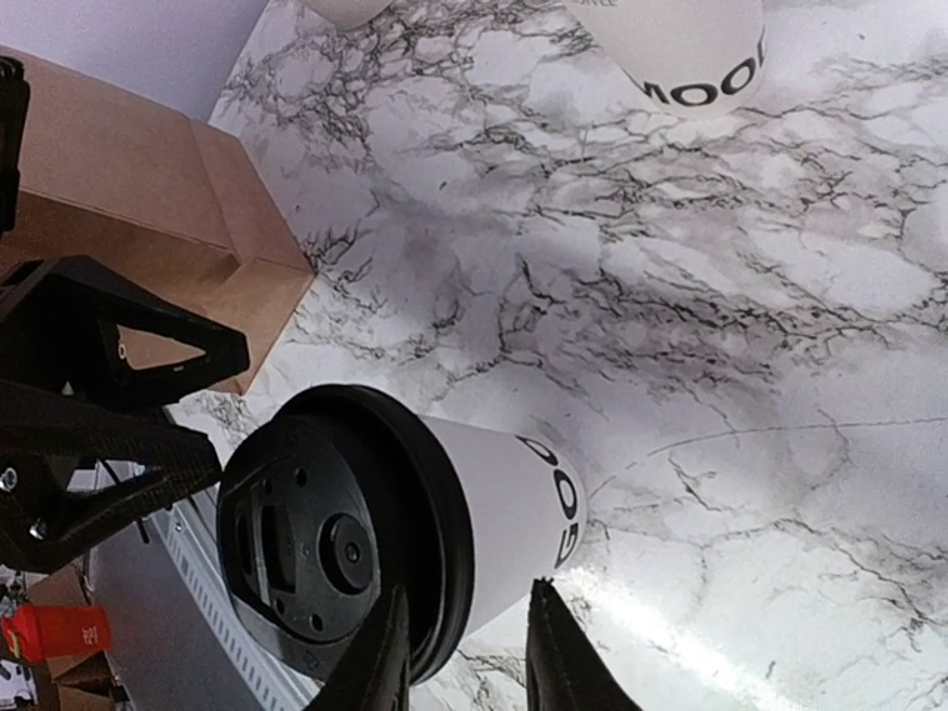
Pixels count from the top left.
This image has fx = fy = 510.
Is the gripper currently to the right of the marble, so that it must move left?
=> no
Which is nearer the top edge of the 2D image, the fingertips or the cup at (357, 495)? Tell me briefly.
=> The cup at (357, 495) is nearer the top of the 2D image than the fingertips.
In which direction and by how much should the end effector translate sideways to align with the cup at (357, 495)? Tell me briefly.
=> 2.4 centimetres to the left to line up with the cup at (357, 495).
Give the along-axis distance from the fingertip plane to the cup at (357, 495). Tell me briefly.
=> 2.1 centimetres.
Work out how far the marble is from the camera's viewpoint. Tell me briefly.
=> That's 18.4 centimetres.
